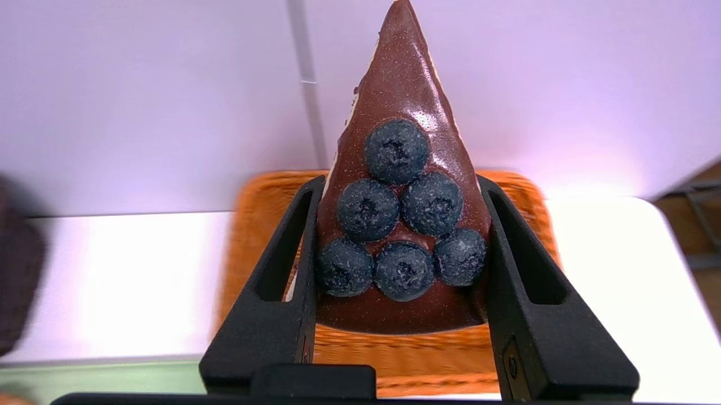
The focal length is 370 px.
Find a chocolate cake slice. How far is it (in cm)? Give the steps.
Position in the image: (404, 218)
Endpoints: (333, 165), (473, 168)
Span in the image = √((473 - 333)² + (168 - 165)²) = 140 px
True span ≈ 4.0 cm
Depth = focal length · true span / span in the image = 370 · 4.0 / 140 = 10.6 cm
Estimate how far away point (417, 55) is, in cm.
10.4
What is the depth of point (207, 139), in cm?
32.9
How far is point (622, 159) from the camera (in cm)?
38.0
